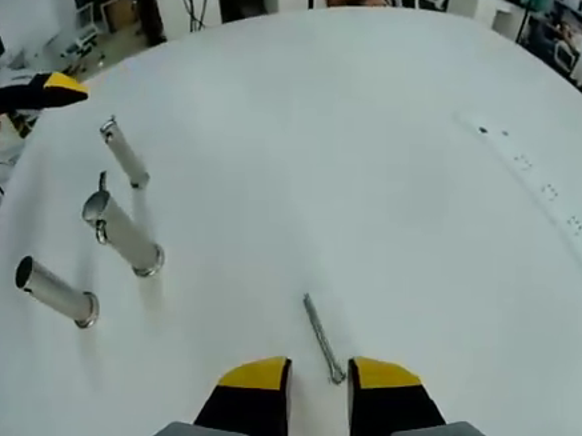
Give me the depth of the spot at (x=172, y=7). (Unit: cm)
Roughly 131.3 centimetres
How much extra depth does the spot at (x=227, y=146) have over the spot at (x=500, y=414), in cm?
Roughly 13.0 centimetres
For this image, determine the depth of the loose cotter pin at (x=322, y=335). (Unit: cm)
Roughly 13.7 centimetres
